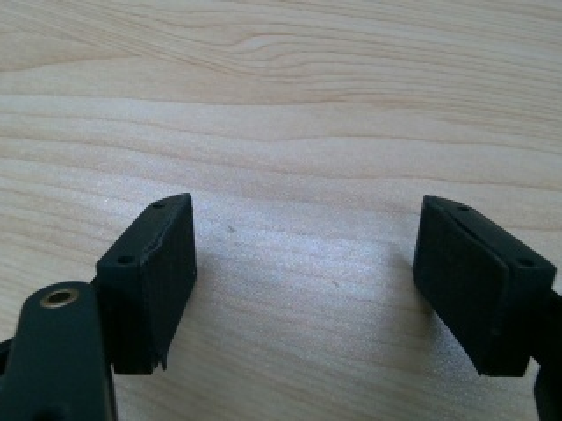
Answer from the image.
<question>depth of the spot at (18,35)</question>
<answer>It's 152 millimetres away.</answer>
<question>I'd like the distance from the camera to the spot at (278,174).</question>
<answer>Somewhere near 121 millimetres.</answer>
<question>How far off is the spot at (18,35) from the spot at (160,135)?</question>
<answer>Roughly 84 millimetres in a straight line.</answer>
